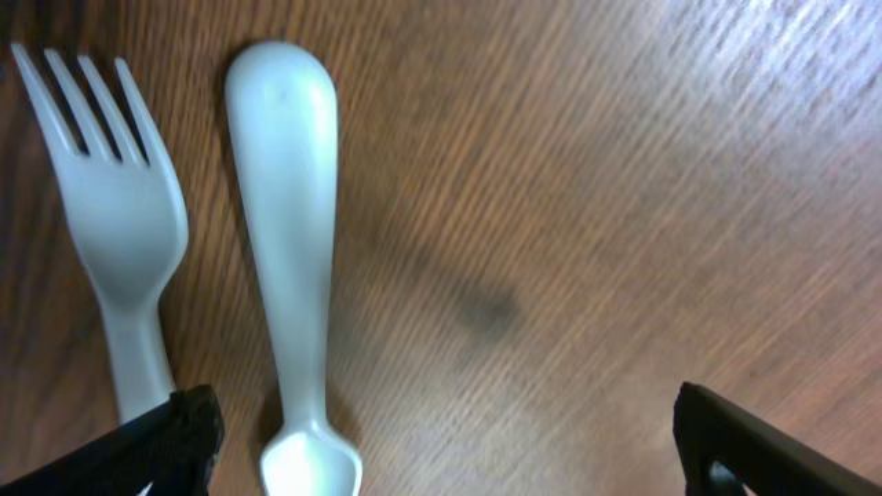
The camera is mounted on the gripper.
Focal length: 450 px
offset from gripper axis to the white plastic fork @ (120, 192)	Left by 69 mm; up by 42 mm.
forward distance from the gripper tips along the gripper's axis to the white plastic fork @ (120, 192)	21 mm.
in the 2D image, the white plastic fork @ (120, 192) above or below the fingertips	Above.
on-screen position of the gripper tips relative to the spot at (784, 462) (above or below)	Above.
